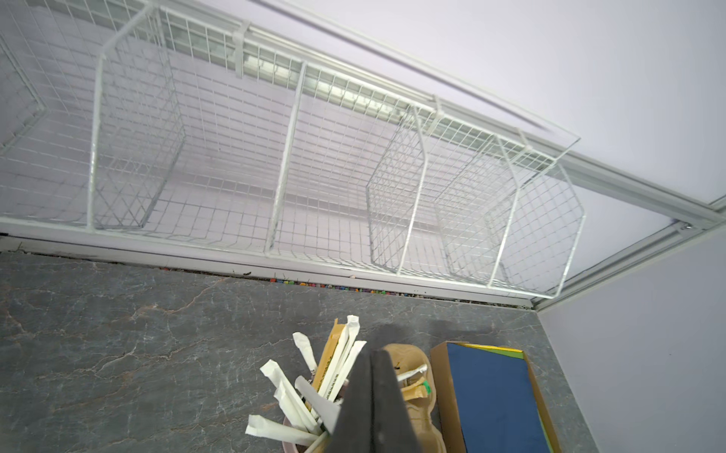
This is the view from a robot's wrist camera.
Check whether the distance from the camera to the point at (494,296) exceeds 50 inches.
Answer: No
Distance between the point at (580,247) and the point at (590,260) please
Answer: About 3.3 inches
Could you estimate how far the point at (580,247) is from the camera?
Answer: About 22.8 inches
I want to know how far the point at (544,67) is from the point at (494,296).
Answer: About 22.6 inches
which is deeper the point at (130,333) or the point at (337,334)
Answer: The point at (130,333)
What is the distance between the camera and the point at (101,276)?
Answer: About 16.1 inches
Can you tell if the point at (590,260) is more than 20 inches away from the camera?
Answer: Yes
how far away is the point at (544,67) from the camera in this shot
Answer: About 10.7 inches
